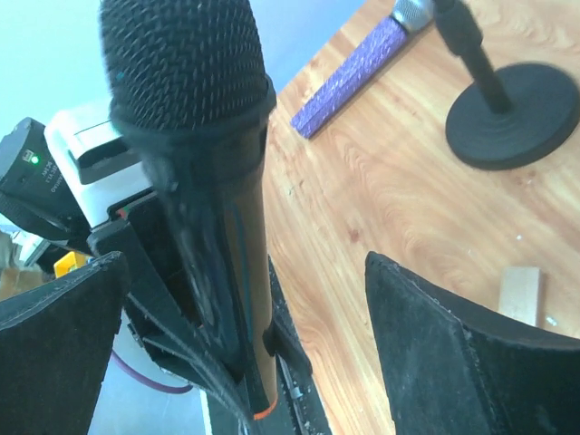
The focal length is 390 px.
Left or right: which way must the jaws travel to line up with the black mic at column 190, row 85?
A. left B. right
Answer: A.
